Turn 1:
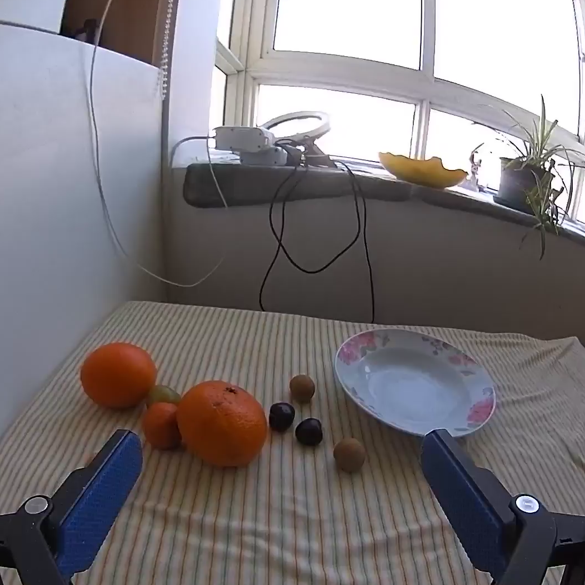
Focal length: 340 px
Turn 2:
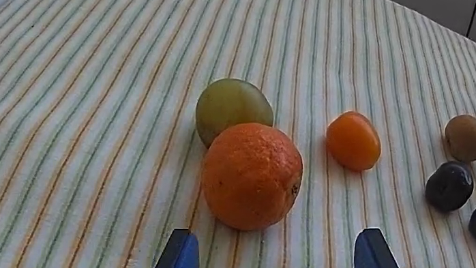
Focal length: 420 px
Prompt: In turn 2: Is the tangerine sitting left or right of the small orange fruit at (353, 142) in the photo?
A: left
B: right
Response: A

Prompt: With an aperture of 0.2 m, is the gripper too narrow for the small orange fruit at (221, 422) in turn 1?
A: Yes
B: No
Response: B

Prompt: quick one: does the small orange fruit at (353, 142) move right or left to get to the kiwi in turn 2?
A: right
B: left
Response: A

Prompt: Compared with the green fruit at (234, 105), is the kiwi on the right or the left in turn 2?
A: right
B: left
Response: A

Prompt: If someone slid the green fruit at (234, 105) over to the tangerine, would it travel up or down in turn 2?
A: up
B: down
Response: B

